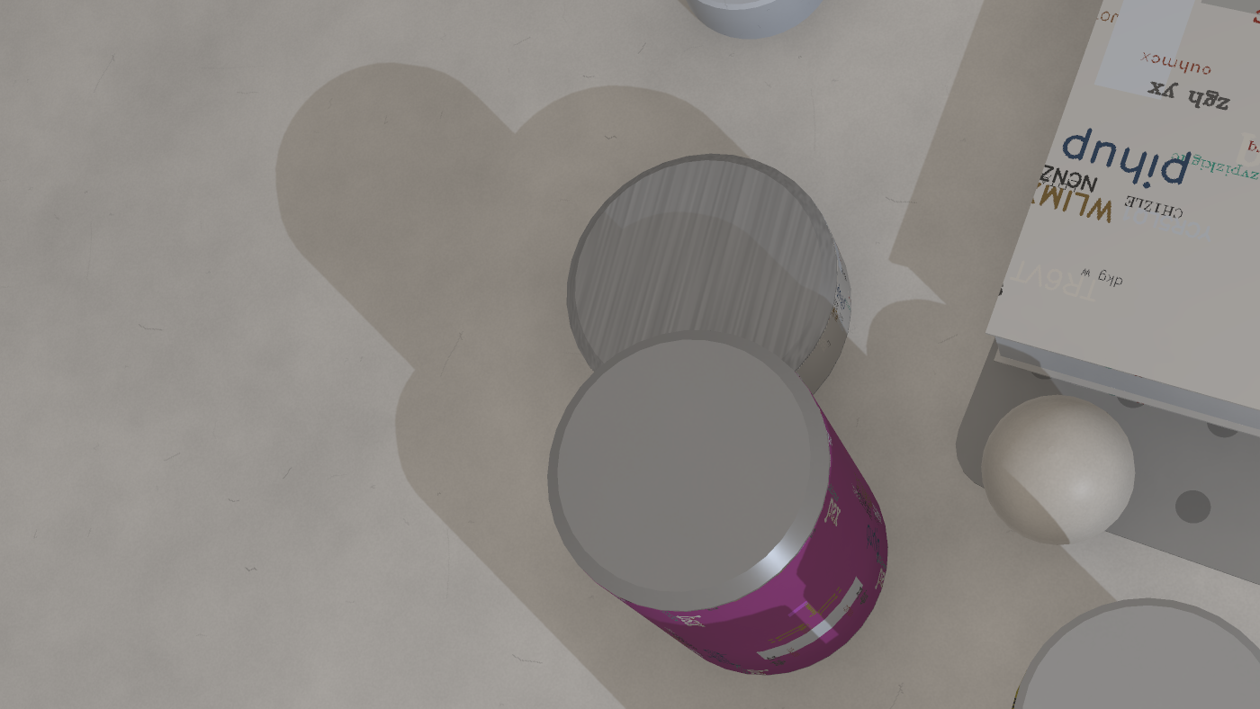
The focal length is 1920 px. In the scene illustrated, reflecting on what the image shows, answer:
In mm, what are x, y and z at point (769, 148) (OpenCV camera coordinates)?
(46, -67, 629)

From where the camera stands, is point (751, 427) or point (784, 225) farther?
point (784, 225)

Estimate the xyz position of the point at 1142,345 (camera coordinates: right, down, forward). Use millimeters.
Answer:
(146, -3, 547)

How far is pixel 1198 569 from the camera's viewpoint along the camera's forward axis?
1.807 feet

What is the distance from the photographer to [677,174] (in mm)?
595

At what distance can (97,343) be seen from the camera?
0.68 m

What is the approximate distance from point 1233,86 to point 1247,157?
0.076ft

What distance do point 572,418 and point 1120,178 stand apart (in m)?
0.18

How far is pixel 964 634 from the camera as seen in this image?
56.3 centimetres

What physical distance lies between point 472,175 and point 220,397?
0.12 meters

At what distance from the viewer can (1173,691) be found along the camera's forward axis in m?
0.40

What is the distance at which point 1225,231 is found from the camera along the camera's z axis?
1.805 feet

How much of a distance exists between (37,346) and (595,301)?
22.0 cm

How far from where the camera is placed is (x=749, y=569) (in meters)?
0.47

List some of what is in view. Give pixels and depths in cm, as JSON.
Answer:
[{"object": "ball", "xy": [1057, 470], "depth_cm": 52.7}]

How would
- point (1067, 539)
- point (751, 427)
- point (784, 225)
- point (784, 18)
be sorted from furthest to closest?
point (784, 18) > point (784, 225) > point (1067, 539) > point (751, 427)

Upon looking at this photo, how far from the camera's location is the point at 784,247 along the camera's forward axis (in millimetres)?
578

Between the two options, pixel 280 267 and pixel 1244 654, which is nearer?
pixel 1244 654
